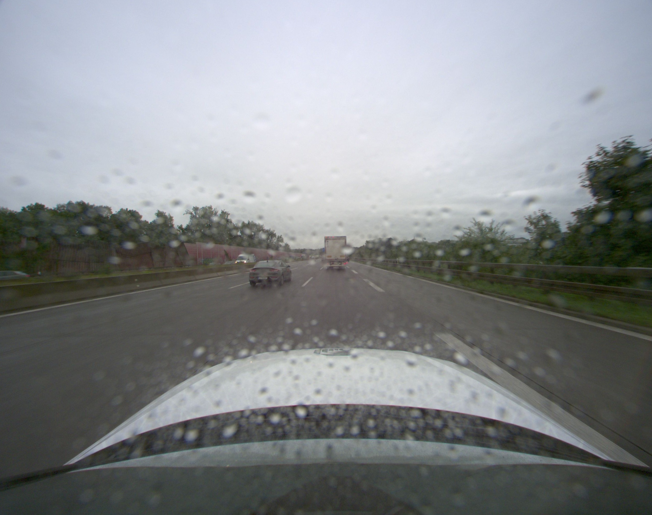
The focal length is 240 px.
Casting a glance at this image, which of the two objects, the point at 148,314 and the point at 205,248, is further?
the point at 205,248

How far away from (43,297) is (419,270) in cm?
2051

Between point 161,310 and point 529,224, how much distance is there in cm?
1830

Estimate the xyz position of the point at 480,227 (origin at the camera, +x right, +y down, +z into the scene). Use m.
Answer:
(12.41, -2.32, 20.17)

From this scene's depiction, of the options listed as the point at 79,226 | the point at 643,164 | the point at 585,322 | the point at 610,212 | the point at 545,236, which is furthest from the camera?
the point at 79,226

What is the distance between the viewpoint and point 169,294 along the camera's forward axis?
35.4 ft

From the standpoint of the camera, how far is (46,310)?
25.5 ft

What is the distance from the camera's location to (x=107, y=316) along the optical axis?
6.75 meters

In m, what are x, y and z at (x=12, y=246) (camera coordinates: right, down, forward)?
(-31.30, -0.93, 24.02)

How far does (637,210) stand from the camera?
908 cm

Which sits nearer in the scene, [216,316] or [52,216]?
[216,316]

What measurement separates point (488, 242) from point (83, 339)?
22.4 meters

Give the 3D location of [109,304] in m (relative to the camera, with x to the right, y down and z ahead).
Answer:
(-7.92, 1.73, 8.74)

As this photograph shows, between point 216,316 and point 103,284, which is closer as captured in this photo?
point 216,316

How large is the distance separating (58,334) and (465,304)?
10167 mm

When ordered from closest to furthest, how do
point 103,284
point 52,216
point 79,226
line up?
point 103,284 < point 52,216 < point 79,226

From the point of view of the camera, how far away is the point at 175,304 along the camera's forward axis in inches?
329

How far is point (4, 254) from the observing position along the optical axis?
2321cm

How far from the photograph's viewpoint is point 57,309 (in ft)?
25.9

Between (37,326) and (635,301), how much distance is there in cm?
1357

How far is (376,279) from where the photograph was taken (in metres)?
16.3

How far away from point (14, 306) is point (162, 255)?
142ft

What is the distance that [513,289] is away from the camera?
8864 mm
